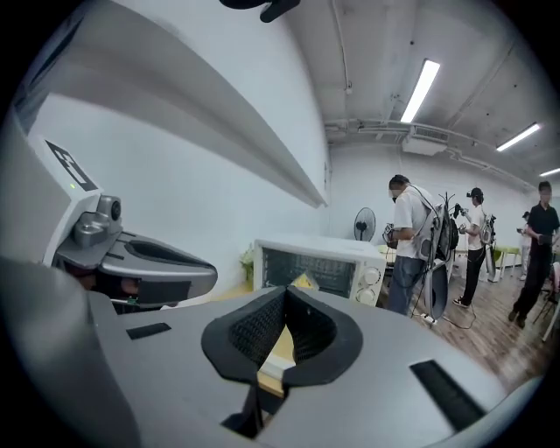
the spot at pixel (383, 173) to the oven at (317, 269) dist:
10.5 ft
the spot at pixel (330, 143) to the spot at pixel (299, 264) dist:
11.8 ft
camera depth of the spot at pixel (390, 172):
8.1 ft
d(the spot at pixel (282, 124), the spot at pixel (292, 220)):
2.9 ft
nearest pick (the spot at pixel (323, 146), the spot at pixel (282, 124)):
the spot at pixel (282, 124)
